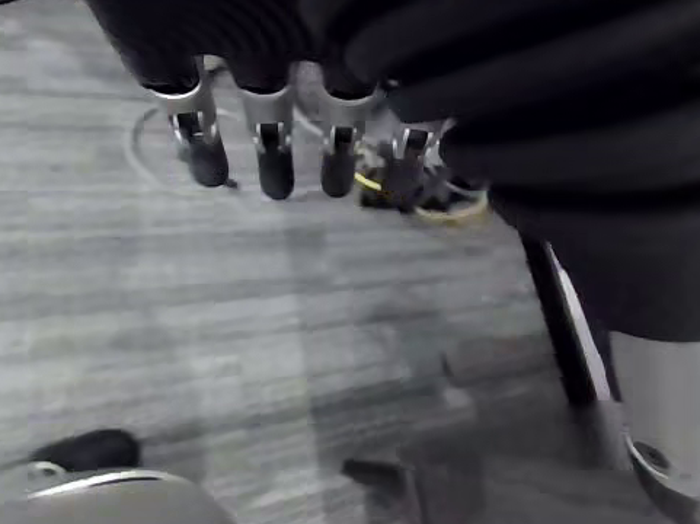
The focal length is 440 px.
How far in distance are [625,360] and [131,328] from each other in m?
0.58

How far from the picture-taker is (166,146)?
658mm

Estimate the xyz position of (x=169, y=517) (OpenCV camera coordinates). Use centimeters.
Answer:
(-7.1, 10.1, 16.6)

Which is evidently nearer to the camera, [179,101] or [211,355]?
[179,101]

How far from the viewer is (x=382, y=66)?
6.5 cm

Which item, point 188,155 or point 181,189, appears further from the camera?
point 181,189

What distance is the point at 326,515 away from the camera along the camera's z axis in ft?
1.93

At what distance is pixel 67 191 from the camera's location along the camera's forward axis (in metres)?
0.58

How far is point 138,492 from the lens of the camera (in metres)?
0.18

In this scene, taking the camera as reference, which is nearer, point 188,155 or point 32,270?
point 188,155

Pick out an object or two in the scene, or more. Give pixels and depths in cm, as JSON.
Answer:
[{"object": "grey striped floor", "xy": [60, 275], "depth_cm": 54.5}]

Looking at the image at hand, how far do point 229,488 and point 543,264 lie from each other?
0.67m

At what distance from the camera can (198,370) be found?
579 mm

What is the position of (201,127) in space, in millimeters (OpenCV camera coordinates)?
(-48, -43, 139)

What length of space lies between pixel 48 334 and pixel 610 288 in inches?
24.27

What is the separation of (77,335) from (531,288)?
766mm

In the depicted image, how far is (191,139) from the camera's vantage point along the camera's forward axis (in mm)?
141

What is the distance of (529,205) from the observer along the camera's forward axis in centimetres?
7.0
